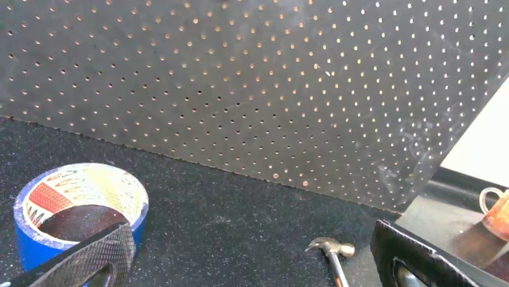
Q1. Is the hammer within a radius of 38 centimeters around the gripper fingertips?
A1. yep

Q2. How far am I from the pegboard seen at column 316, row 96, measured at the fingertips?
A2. 27.2 centimeters

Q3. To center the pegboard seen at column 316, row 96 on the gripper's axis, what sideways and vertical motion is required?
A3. 7.8 centimeters right and 3.0 centimeters down

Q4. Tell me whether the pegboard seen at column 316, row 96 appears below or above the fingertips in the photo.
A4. above

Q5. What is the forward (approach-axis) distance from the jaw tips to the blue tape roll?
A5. 4.2 centimeters

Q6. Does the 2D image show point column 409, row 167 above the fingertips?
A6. yep

